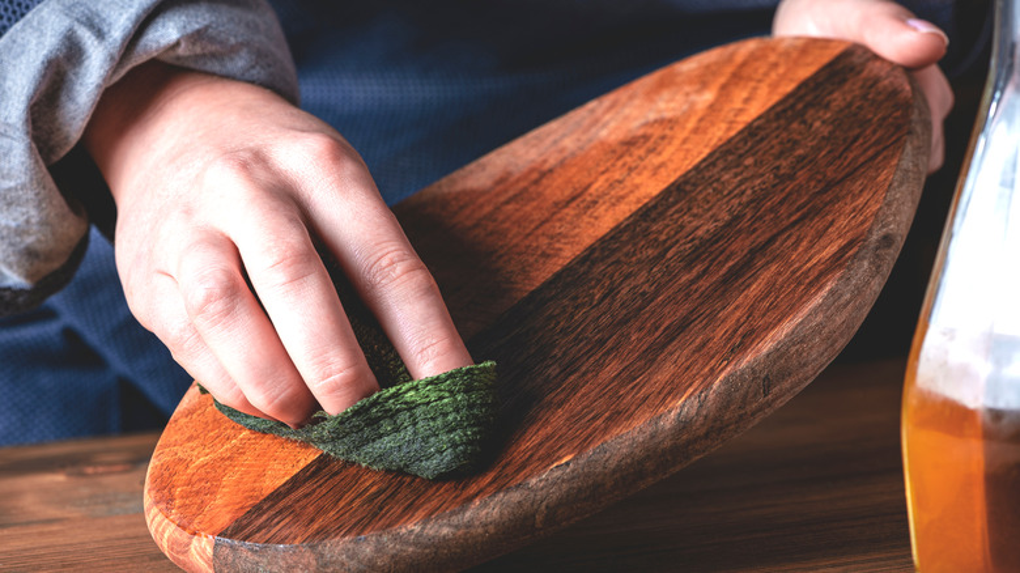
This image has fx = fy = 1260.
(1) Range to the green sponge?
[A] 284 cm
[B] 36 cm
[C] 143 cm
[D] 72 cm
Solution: [B] 36 cm
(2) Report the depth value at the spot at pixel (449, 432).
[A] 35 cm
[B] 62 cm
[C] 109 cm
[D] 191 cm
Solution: [A] 35 cm
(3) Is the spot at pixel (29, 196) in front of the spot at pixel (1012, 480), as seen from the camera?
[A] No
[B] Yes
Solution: [A] No
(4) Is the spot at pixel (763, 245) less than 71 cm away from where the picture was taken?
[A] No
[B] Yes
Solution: [B] Yes
